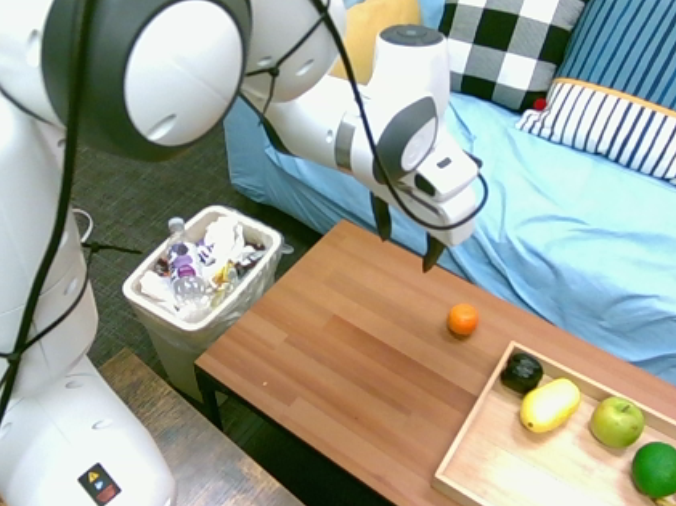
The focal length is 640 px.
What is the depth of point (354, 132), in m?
0.658
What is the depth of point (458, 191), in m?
0.766
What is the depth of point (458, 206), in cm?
76.5
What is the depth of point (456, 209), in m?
0.765
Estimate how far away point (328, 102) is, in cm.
67.8
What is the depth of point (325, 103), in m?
0.678
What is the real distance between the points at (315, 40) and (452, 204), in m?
0.363
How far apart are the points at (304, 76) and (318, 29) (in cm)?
3.8
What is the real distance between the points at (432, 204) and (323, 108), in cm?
20.8
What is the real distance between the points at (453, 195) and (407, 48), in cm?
18.9
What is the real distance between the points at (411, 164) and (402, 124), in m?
0.054
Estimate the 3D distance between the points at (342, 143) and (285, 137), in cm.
7.8
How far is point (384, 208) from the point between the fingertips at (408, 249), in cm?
7.5
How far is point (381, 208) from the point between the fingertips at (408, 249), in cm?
7.7
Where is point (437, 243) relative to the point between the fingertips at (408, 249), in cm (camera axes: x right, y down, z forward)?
2.4, -0.8, -8.1
